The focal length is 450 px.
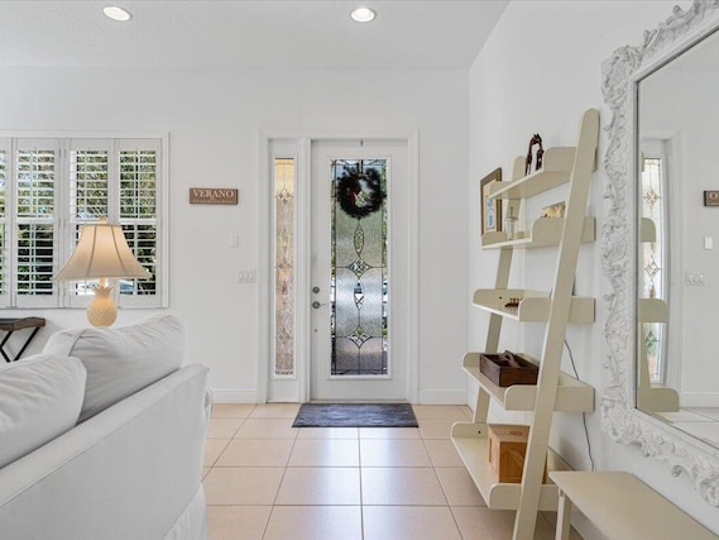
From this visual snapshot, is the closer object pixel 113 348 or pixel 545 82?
pixel 113 348

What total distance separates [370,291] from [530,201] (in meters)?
1.69

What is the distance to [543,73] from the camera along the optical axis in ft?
7.70

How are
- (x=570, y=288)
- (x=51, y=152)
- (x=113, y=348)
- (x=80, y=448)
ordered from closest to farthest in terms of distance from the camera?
(x=80, y=448) < (x=113, y=348) < (x=570, y=288) < (x=51, y=152)

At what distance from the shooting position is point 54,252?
3.78 m

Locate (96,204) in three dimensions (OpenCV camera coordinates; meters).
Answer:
(-2.20, -0.55, 3.79)

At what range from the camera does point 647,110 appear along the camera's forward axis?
1475mm

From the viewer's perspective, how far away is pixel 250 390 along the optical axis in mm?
3797

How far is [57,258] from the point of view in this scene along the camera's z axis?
379 centimetres

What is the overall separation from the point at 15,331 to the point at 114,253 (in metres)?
1.91

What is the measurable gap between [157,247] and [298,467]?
2233 mm

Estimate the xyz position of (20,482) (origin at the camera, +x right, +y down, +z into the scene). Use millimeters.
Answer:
(-605, 380, 810)

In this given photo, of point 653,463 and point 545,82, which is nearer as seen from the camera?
point 653,463

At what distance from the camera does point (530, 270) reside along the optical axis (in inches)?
98.9

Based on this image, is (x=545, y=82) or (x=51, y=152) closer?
(x=545, y=82)

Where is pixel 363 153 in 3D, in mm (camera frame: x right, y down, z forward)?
(33, -985, 3854)

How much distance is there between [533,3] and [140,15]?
8.18 ft

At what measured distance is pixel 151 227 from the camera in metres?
3.82

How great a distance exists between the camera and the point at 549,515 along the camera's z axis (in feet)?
6.89

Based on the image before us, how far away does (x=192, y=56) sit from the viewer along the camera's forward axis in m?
3.59

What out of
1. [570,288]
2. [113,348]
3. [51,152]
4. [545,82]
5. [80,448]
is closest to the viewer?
[80,448]

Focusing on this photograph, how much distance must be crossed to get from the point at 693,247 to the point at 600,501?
79 cm

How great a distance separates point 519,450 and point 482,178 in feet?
6.81
